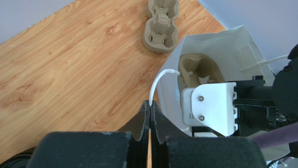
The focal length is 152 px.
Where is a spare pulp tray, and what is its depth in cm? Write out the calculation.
Pixel: (161, 26)
Opposite edges: (145, 25), (176, 26)
Span in the image = sqrt((176 - 145)**2 + (26 - 25)**2) = 31 px
True span ~ 9.9 cm
Distance from the camera = focal length * true span / span in the image = 152 * 9.9 / 31 = 48.5 cm
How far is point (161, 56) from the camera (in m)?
0.514
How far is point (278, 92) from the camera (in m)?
0.115
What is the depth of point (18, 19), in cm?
39.5
